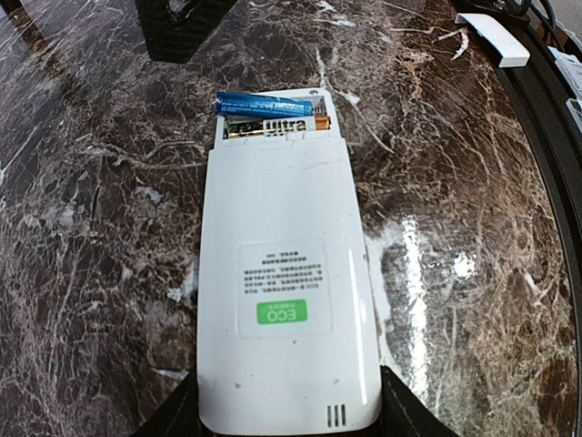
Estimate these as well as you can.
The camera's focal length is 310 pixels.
The longest visible dimension of the blue battery is 4 centimetres.
